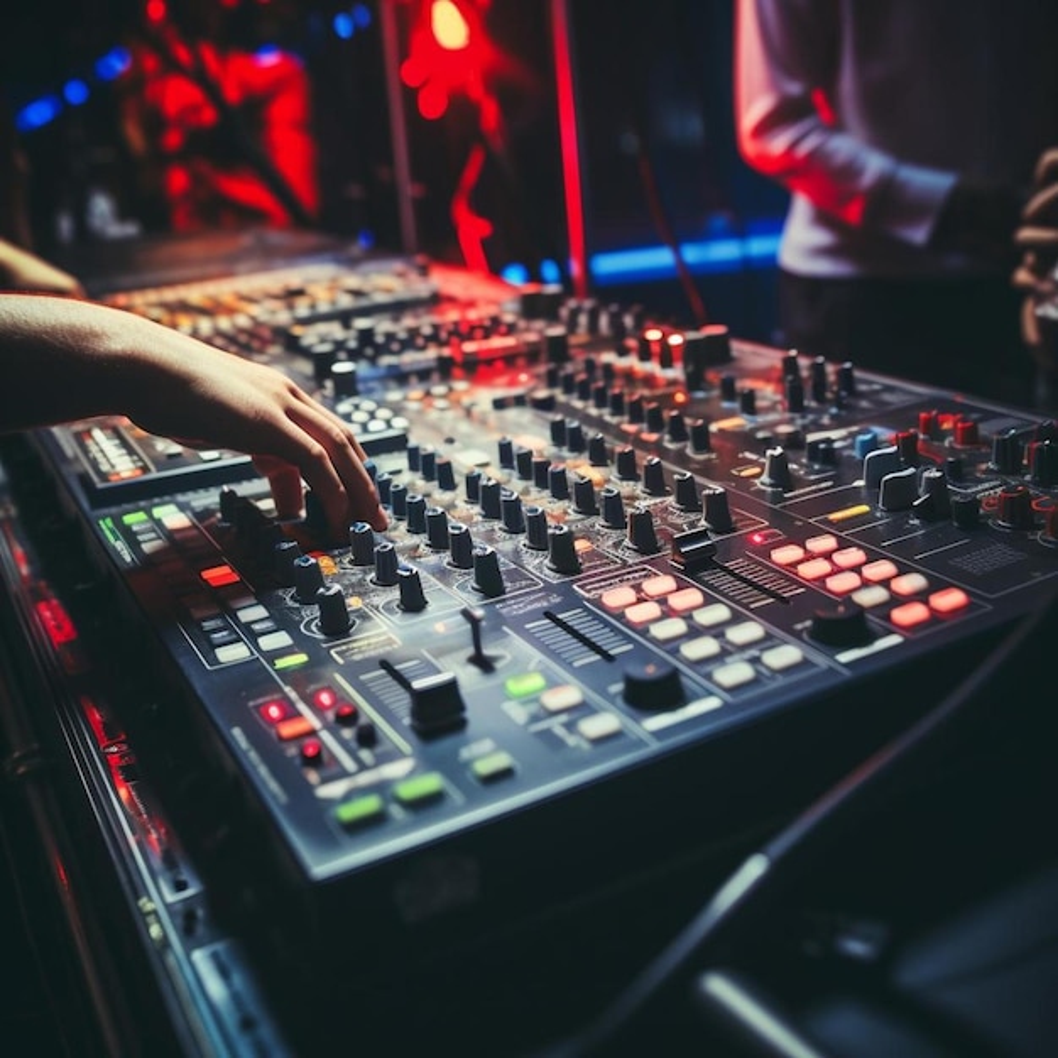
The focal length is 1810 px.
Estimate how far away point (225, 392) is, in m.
0.998
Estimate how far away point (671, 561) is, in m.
0.965
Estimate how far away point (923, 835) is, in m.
0.812
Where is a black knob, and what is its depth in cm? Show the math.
Position in the image: (653, 685)
Edges: (624, 676), (683, 693)
Span in the image = √((683 - 624)² + (693 - 676)²) = 61 px
Real span ≈ 2.8 cm
Depth = focal length · real span / span in the image = 1810 · 2.8 / 61 = 83.1 cm
